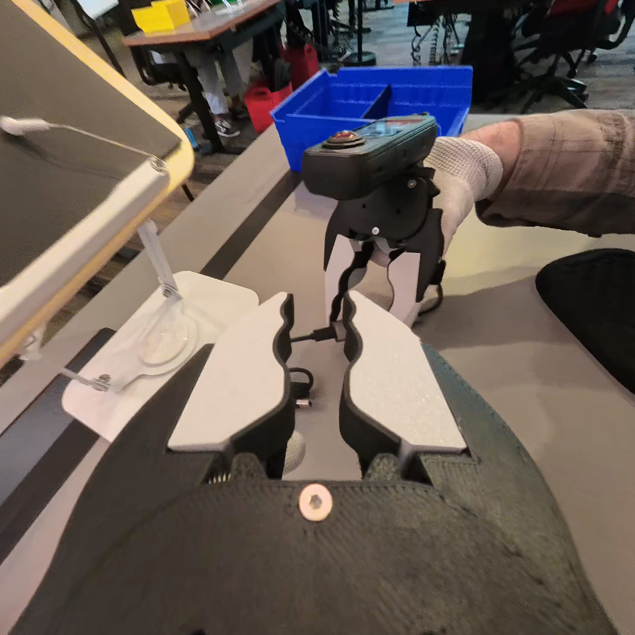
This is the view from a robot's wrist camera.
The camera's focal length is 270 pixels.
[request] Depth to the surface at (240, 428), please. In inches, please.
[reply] Around 2.6 inches
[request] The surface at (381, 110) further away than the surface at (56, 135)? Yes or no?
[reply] Yes
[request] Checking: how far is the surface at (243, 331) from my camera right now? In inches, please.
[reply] Around 3.9 inches
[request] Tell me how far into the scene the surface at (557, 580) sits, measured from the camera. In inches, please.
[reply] Around 1.7 inches
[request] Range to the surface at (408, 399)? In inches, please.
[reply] Around 2.9 inches
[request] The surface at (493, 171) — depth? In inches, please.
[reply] Around 9.0 inches
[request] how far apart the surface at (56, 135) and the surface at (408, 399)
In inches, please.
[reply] Around 12.2 inches
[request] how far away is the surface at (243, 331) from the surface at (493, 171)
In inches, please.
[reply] Around 10.1 inches
